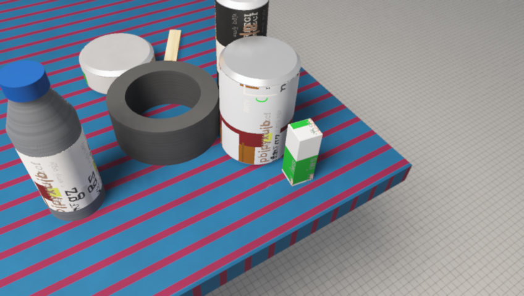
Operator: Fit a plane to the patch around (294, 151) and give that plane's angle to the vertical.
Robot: Roughly 0 degrees
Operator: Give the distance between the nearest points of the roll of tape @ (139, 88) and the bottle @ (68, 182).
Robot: Roughly 4.0 cm
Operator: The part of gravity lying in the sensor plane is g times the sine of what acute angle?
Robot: Roughly 43 degrees
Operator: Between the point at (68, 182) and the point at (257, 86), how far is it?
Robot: Roughly 17.3 cm
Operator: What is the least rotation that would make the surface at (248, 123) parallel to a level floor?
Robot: Roughly 90 degrees
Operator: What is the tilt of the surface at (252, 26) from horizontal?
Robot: Roughly 90 degrees
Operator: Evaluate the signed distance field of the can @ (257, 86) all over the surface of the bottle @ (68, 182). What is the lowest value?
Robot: Roughly 12.2 cm
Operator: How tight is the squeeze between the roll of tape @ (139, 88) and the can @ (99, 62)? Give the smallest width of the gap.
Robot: Roughly 1.3 cm
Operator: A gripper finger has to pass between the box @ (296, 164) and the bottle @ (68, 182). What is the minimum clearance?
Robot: Roughly 17.3 cm
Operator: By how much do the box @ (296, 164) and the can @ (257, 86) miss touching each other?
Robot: Roughly 1.2 cm
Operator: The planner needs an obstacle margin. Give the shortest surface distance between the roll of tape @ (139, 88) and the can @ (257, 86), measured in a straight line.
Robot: Roughly 0.4 cm
